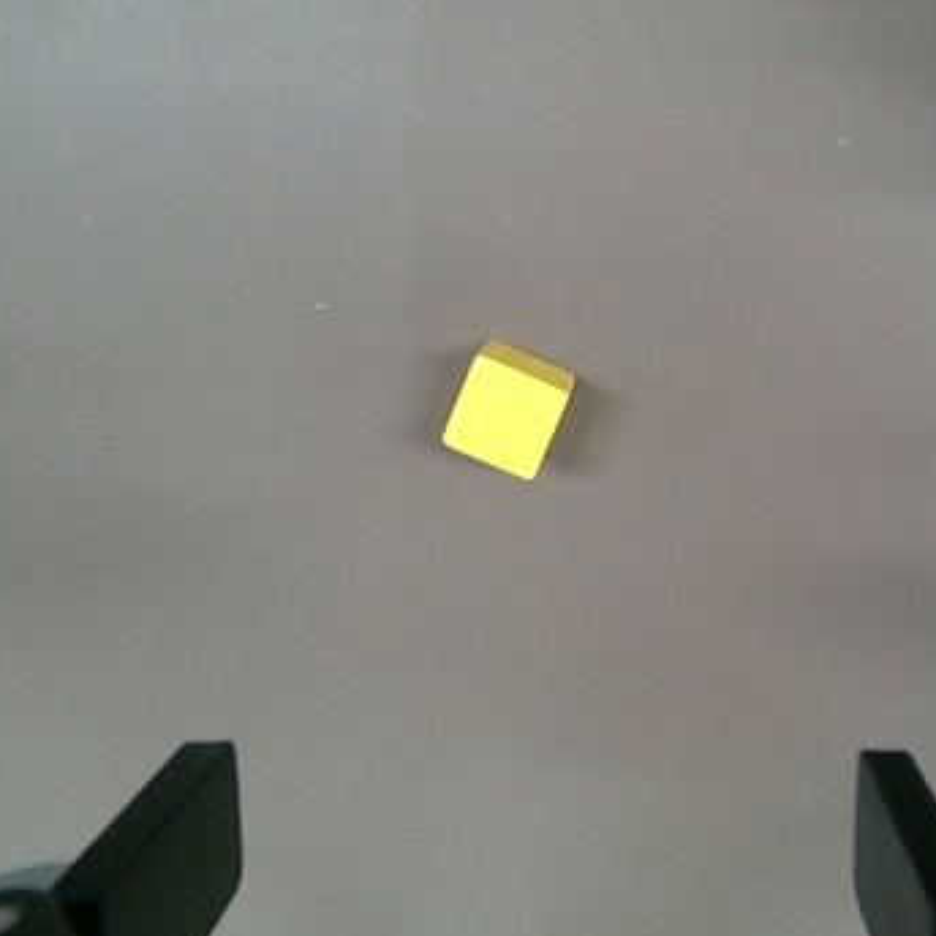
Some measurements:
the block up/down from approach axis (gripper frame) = Up by 11 millimetres.
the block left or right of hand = Left.
